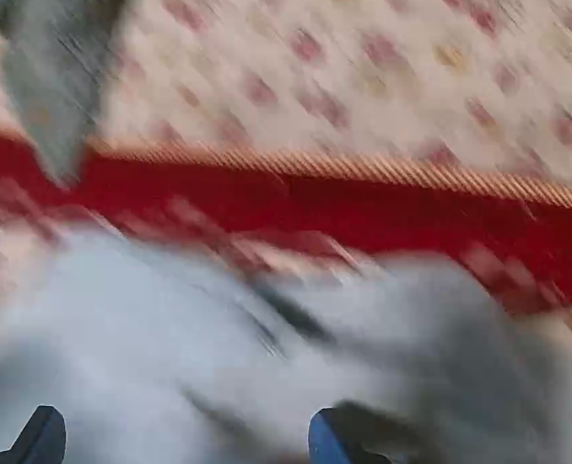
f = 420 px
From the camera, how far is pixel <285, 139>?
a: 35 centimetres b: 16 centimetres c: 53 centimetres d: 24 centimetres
a
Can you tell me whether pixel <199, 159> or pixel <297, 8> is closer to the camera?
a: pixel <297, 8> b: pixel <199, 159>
a
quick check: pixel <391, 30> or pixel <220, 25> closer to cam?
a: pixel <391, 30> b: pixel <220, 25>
a
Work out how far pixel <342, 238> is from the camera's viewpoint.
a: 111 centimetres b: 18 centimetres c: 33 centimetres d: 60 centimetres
c
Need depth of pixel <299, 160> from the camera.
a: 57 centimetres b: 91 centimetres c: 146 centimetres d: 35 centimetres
d
